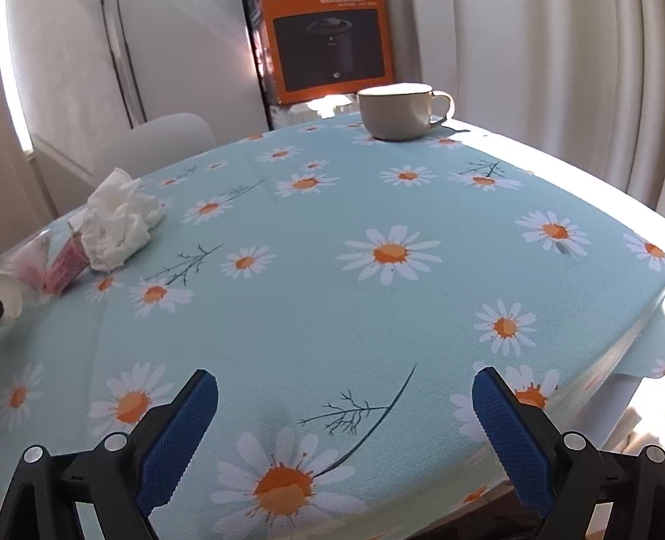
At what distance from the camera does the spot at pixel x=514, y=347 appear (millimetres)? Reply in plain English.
The z-distance from the camera to the spot at pixel x=514, y=347 is 144 mm.

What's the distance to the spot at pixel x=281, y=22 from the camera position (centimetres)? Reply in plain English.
In camera coordinates, the spot at pixel x=281, y=22 has a depth of 83 cm.

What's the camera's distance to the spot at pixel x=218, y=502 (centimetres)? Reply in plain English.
The spot at pixel x=218, y=502 sits 10 cm from the camera.

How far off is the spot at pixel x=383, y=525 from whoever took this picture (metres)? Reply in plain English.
The spot at pixel x=383, y=525 lies at roughly 0.10 m from the camera.

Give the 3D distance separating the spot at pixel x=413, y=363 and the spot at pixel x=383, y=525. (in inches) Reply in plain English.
Going straight from the spot at pixel x=413, y=363 to the spot at pixel x=383, y=525 covers 3 in.

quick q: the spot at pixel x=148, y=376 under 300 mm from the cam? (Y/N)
Y

